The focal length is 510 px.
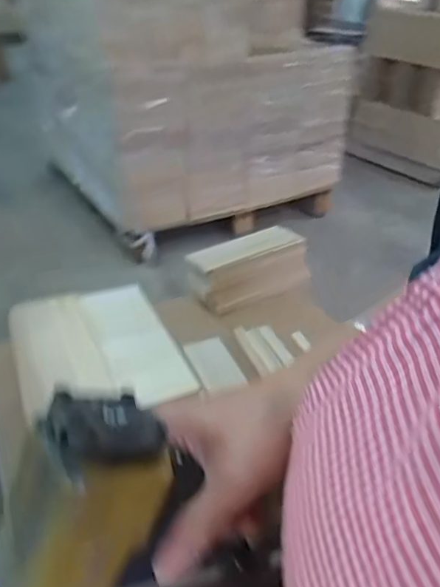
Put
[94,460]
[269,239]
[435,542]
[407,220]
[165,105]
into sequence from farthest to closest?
1. [407,220]
2. [165,105]
3. [269,239]
4. [94,460]
5. [435,542]

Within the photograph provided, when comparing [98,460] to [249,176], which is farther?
[249,176]

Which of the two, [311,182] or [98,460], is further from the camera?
[311,182]

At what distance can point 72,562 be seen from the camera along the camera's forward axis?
0.23m

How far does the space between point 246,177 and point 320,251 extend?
18.61 inches

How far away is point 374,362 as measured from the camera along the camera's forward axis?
0.20m

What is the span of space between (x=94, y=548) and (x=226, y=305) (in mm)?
911

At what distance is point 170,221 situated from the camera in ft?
7.00

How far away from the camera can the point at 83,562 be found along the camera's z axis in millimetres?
236

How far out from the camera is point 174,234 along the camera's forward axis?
217.0cm

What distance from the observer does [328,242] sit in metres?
2.28

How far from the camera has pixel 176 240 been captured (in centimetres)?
217.6

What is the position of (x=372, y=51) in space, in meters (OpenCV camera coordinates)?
(0.777, -1.235, 2.512)

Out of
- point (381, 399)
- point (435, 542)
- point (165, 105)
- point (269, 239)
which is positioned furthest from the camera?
point (165, 105)

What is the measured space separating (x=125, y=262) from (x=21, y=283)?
463 millimetres

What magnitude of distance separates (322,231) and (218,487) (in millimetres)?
2144

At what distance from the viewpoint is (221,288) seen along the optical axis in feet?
3.62

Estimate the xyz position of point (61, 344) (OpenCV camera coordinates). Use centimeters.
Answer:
(-25.3, 8.0, 84.2)

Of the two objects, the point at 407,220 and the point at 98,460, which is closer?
the point at 98,460

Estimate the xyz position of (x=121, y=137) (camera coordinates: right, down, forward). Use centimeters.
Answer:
(-36.4, -57.9, 189.1)

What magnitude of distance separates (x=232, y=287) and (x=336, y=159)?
161.2 centimetres

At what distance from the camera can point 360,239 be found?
226.5cm

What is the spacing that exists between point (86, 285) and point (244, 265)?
2.840 feet
